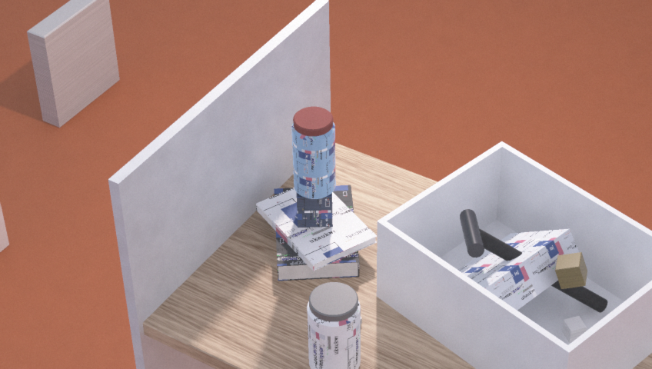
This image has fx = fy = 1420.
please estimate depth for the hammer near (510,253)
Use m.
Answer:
Roughly 2.30 m.
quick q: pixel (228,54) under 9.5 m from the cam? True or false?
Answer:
True.
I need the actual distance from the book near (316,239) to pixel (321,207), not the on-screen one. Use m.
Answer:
Straight line: 0.06 m.
